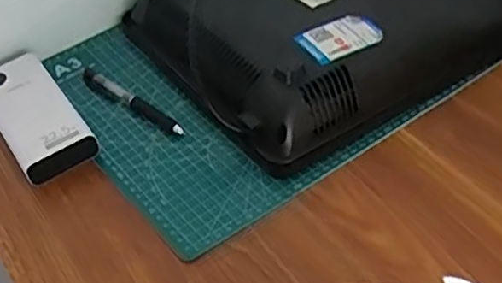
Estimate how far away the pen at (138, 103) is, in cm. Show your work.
Edges: (83, 74), (184, 134)
Actual size across the line of sight: about 11.0 cm
Size in pixels = sqrt((184 - 83)^2 + (134 - 74)^2) = 117 px
Focal length: about 630 px
Depth = focal length * actual size / size in pixels = 630 * 11.0 / 117 = 59.2 cm
